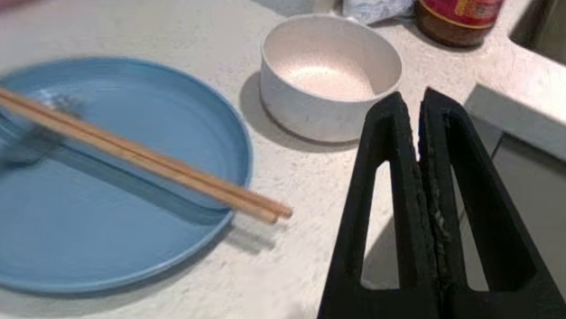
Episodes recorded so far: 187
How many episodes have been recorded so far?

187 episodes

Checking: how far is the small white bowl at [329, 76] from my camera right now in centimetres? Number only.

50.7

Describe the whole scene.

A blue plate with a pair of wooden chopsticks and a fork on it sits on a pale speckled countertop, with a white bowl nearby. Part of a jar with a red label shows at the top, and a black gripper reaches in from the lower right.

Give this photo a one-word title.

Tableware

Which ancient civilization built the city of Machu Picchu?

The Inca

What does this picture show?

It shows a black gripper over a pale countertop with a blue plate, wooden chopsticks, a fork and a white bowl.

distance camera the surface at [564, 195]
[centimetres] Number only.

59.2

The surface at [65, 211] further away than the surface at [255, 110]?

No

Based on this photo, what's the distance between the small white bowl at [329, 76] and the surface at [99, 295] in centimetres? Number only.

26.1

